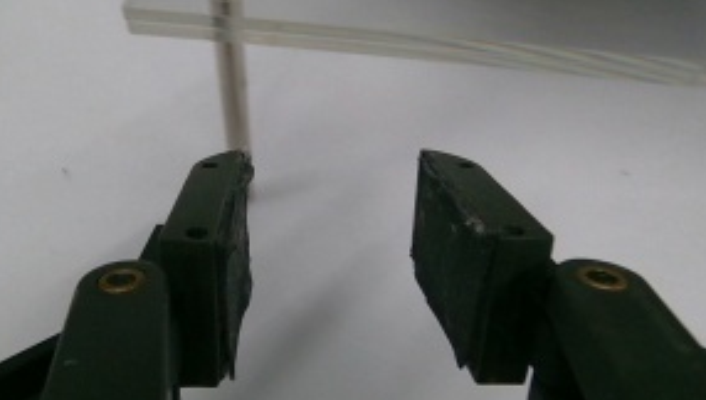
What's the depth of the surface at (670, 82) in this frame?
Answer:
~18.4 centimetres
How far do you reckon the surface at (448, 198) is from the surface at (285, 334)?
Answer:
~6.3 centimetres
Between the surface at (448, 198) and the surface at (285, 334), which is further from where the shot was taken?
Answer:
the surface at (285, 334)
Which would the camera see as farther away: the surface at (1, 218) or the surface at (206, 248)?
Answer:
the surface at (1, 218)
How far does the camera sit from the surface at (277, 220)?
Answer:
~14.6 centimetres
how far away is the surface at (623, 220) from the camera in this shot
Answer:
~16.2 centimetres
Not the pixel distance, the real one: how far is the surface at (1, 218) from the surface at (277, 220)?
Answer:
~7.4 centimetres
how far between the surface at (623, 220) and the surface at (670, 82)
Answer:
~5.6 centimetres
